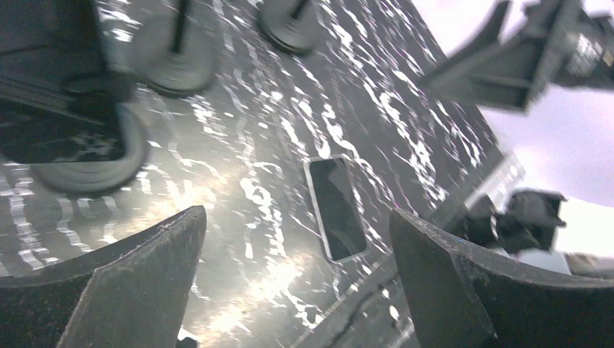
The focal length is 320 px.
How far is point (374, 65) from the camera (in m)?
0.60
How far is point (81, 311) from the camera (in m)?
0.07
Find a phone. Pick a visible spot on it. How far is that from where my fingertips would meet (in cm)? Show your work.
Where the fingertips would meet: pixel (296, 214), depth ≈ 14.9 cm
Phone: pixel (329, 179), depth ≈ 47.1 cm
Ahead = object depth − fingertip depth = 47.1 − 14.9 = 32.2 cm
Right of the fingertips ≈ 4.4 cm
Down from the fingertips ≈ -1.4 cm
Distance = √(ahead² + right² + down²) = √(32.2² + 4.4² + (-1.4)²) = 32.5 cm
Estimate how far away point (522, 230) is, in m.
0.47
